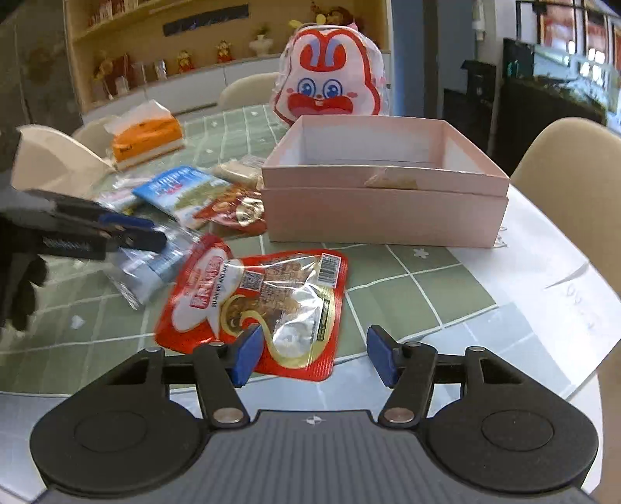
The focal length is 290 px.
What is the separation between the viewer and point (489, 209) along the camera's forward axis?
0.202 metres

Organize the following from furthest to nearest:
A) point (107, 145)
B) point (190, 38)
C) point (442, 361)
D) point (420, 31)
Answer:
point (420, 31) > point (190, 38) > point (107, 145) > point (442, 361)

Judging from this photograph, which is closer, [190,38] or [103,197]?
[103,197]

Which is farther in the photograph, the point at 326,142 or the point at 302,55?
the point at 302,55

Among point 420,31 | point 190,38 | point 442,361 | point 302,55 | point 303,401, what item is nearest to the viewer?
point 442,361

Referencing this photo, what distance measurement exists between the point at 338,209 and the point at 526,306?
16.6 centimetres

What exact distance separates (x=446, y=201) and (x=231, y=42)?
65.29 inches

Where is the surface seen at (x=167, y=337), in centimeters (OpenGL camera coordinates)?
(-9.9, -5.1, -17.2)

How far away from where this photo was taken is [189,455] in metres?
0.039

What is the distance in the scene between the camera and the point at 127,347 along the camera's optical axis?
17.1cm

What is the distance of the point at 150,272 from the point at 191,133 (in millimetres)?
541

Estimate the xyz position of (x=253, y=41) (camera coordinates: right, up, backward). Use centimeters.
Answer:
(-33.6, 122.2, -124.1)

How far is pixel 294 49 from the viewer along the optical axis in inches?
16.84

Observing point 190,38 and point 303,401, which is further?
point 190,38

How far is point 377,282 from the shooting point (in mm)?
203

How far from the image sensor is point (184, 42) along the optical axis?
1161 mm

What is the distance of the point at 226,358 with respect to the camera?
0.305ft

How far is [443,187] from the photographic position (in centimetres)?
19.9

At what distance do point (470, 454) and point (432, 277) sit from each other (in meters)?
0.177

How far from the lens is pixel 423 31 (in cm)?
217.8

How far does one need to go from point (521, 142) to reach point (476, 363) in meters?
2.313

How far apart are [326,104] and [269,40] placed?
124.1 centimetres

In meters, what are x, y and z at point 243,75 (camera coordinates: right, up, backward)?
(-0.345, 0.904, -1.169)
